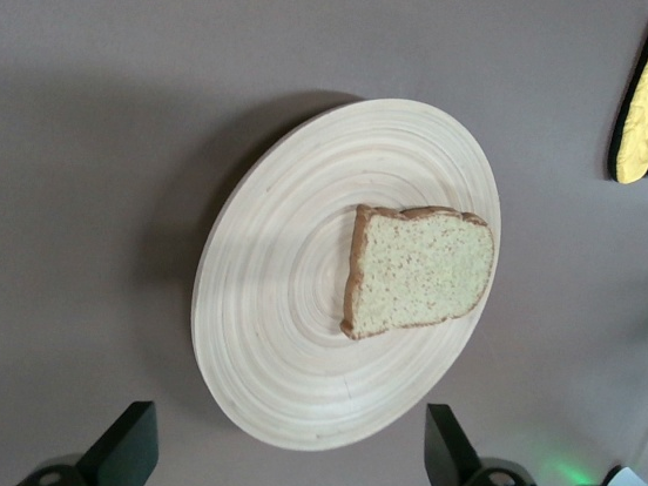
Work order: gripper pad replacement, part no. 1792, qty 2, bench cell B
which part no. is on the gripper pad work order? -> The part number is 1792.
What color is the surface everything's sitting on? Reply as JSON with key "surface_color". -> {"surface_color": "grey"}
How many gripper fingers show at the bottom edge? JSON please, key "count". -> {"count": 2}
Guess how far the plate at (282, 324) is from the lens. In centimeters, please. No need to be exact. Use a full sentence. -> The distance from the camera to the plate at (282, 324) is 36 cm.
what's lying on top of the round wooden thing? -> a slice of bread
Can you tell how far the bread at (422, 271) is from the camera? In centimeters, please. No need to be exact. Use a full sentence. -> In this image, the depth of the bread at (422, 271) is roughly 40 cm.
